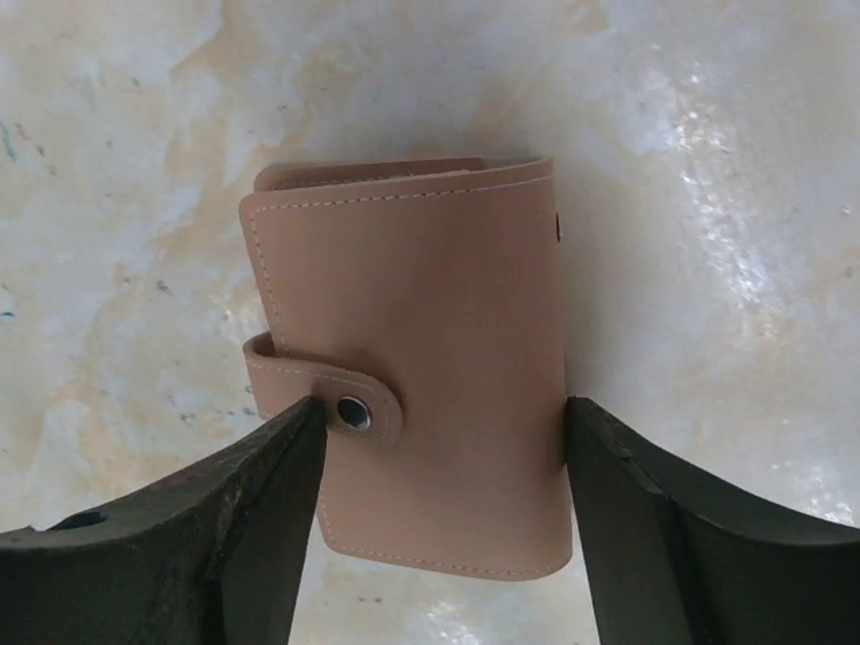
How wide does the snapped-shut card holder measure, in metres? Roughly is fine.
0.08 meters.
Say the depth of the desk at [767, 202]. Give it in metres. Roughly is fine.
0.13 meters.
